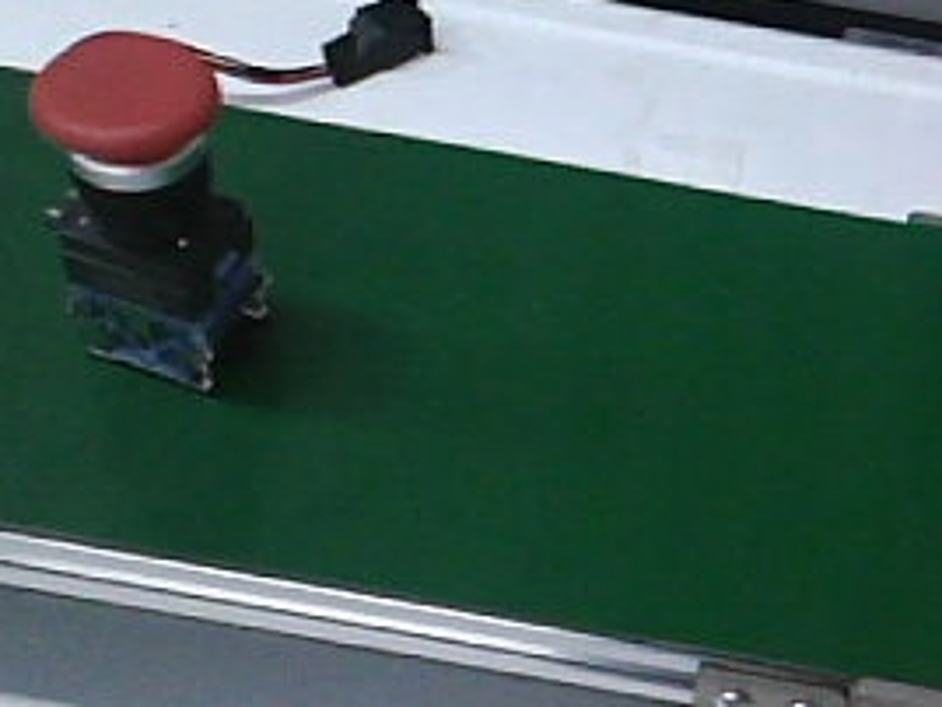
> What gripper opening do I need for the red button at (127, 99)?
1.4 inches.
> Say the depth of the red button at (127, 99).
14.1 inches.
